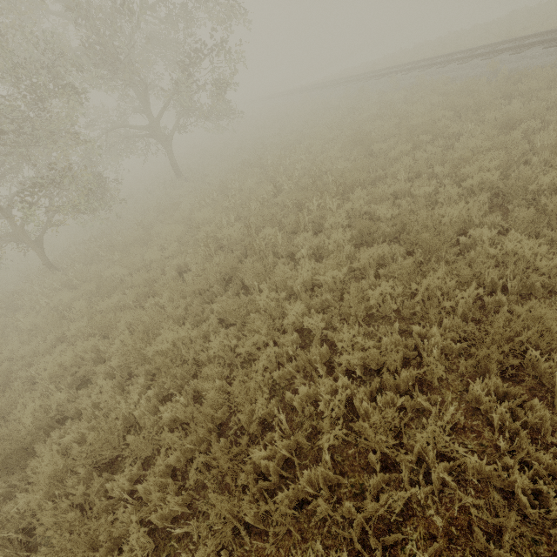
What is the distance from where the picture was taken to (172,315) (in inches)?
241

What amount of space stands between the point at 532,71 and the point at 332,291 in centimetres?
1213

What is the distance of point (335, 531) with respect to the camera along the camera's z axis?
9.27 ft

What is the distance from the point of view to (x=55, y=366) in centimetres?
612

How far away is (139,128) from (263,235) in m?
11.8

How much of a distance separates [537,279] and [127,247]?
10.9m

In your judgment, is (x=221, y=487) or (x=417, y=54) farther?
(x=417, y=54)

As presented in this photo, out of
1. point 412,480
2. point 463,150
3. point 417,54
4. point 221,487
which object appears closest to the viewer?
point 412,480

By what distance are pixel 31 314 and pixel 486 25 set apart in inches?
1338

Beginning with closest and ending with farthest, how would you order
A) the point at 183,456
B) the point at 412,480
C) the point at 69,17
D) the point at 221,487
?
the point at 412,480, the point at 221,487, the point at 183,456, the point at 69,17

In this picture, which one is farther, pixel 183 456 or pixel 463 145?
pixel 463 145

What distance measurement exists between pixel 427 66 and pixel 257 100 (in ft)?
95.3

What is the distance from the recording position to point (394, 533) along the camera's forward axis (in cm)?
267

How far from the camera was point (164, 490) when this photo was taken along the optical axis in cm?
357

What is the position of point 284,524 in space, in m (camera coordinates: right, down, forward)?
(0.06, 2.54, 2.88)

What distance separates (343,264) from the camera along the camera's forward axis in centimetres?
523

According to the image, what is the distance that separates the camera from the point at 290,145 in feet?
48.5

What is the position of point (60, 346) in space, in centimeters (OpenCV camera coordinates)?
(-527, 165, 673)

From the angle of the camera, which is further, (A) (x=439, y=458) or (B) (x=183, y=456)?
(B) (x=183, y=456)

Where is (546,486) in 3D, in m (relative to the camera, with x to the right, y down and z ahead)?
(2.29, 1.77, 2.38)

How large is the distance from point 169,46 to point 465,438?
63.0ft
